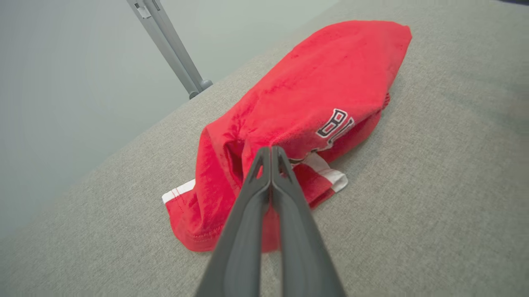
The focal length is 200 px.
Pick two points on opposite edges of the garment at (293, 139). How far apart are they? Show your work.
Real size ≈ 30.1 cm
Endpoints: (180, 241), (410, 35)
Size in the image = √((410 - 180)² + (241 - 35)²) = 309 px
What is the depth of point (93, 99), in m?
0.50
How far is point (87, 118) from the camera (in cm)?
50.6
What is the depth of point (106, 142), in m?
0.56
